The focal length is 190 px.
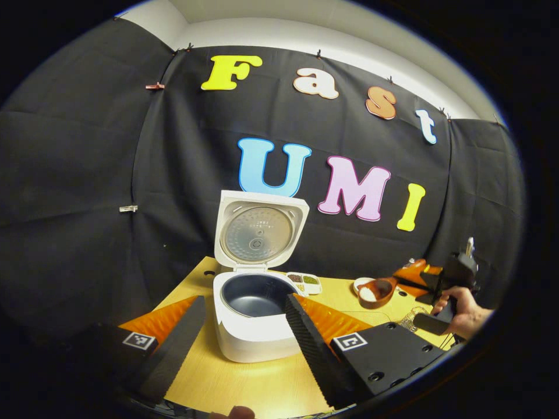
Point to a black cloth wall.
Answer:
(62, 192)

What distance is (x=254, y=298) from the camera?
50.7cm

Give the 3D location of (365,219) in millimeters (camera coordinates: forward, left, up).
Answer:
(867, -435, -51)

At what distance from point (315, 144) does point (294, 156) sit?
0.409ft

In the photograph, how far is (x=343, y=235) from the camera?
88.1cm

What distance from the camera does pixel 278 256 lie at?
0.541 metres

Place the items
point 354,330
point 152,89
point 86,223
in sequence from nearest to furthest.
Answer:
1. point 354,330
2. point 86,223
3. point 152,89

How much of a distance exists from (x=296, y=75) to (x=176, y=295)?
1.181 m

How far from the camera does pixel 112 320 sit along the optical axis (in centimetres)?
49.3

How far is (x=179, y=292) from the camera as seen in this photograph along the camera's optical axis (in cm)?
50.9

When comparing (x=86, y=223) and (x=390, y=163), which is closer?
(x=86, y=223)

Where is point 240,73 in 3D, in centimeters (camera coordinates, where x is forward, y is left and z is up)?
(66.2, 14.2, 75.2)

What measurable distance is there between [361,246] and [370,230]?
10.4 centimetres

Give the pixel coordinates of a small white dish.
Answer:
[364,285]

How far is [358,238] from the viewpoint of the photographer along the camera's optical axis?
34.57 inches

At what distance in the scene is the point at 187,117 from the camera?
69.6 centimetres

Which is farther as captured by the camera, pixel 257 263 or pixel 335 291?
pixel 335 291

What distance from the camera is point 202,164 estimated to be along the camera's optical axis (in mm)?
765

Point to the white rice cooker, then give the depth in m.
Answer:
(254, 334), 0.266 m

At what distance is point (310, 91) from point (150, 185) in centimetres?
93.3
